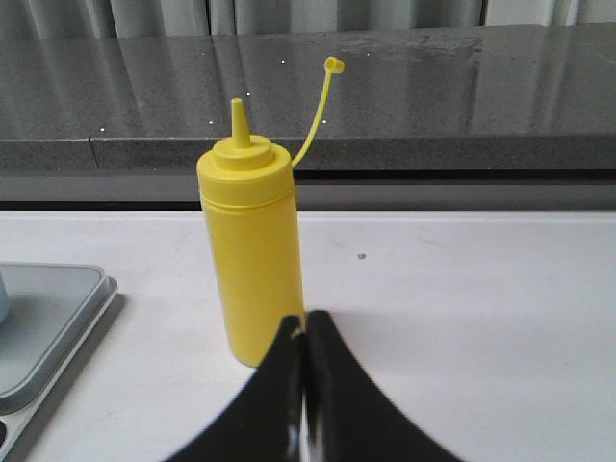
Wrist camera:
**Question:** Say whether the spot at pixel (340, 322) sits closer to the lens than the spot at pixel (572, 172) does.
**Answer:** Yes.

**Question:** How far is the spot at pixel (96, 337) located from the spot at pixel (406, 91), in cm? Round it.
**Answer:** Estimated: 48 centimeters.

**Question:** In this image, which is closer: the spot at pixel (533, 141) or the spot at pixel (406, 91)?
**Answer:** Should be the spot at pixel (533, 141).

